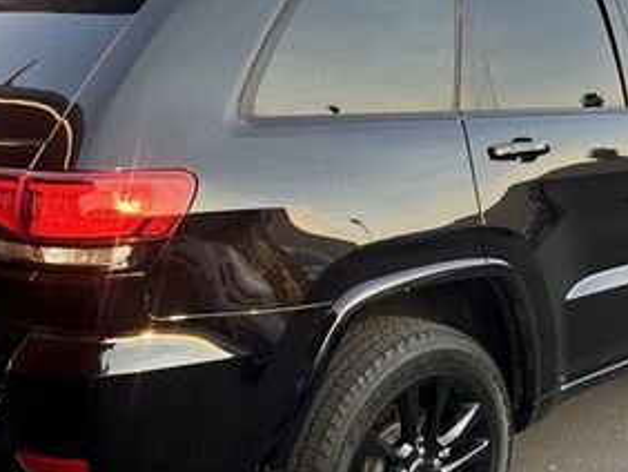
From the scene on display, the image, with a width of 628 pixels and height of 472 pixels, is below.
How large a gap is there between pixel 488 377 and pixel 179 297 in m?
1.05

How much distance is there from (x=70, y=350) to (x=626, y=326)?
2.03 m

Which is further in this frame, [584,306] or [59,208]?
[584,306]

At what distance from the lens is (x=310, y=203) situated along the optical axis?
2191 millimetres

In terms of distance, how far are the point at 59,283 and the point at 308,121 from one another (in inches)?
28.3

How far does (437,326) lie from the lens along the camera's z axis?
2.56m

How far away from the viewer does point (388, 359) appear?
2367 mm

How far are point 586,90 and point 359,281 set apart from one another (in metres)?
1.29

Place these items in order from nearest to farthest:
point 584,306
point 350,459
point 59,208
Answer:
point 59,208, point 350,459, point 584,306

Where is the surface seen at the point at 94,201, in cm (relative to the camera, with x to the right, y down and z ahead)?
(-46, -7, 197)

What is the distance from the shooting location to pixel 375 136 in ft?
7.79

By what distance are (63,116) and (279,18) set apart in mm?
593

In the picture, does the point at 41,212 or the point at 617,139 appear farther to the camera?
the point at 617,139

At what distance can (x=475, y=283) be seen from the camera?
2658 millimetres

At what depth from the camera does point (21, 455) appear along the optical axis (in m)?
2.09

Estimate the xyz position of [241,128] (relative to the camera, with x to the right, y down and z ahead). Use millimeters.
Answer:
(-165, -250, 2140)

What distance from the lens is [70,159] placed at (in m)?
1.99

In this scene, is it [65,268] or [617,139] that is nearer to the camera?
[65,268]

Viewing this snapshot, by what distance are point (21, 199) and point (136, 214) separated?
251mm

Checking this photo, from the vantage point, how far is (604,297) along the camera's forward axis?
304 cm

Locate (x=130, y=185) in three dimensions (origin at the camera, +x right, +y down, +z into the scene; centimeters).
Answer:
(-39, -11, 198)

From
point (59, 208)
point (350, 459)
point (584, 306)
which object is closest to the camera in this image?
point (59, 208)

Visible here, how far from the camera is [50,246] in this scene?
77.8 inches
